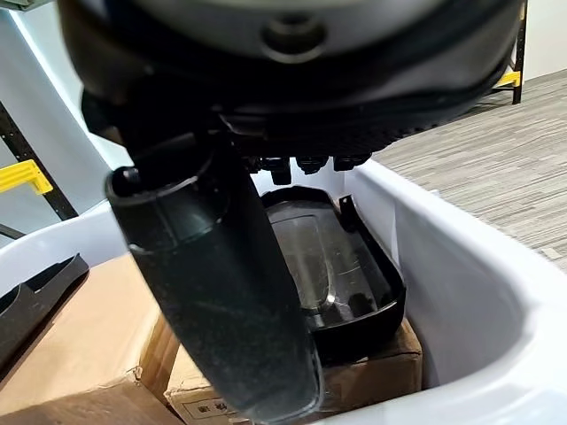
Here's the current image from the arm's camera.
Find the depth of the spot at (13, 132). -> Somewhere near 28.5 inches.
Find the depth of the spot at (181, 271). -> Somewhere near 2.5 inches.
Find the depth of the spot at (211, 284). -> Somewhere near 2.6 inches.
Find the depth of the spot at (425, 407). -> Somewhere near 3.1 inches.
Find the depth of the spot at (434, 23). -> Somewhere near 1.8 inches.
